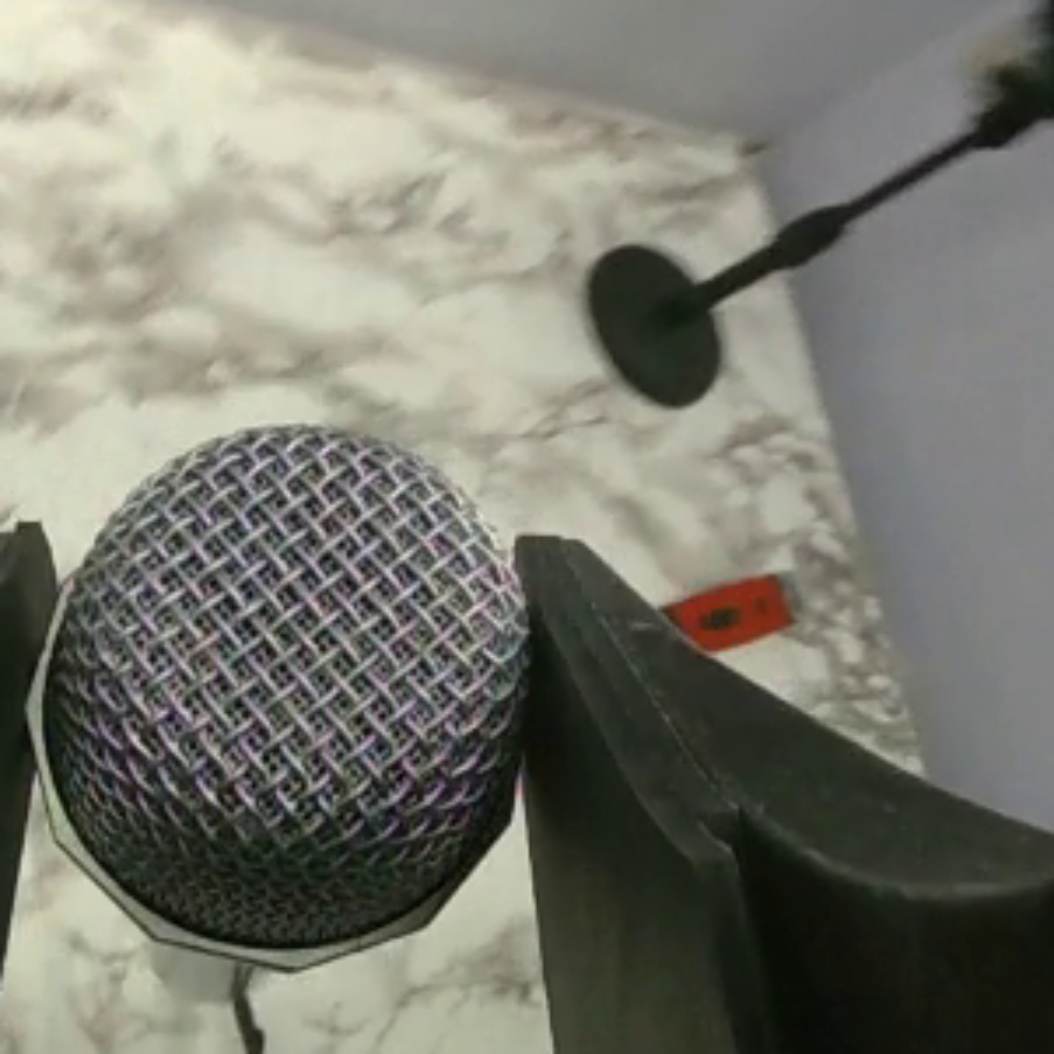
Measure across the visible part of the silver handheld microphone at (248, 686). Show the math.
Actual span ≈ 4.4 cm
Edge pixels: (52, 639), (515, 750)
Span in pixels = sqrt((515 - 52)^2 + (750 - 639)^2) = 476 px
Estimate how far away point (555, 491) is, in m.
0.773
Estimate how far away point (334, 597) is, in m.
0.119
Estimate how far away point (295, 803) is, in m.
0.077
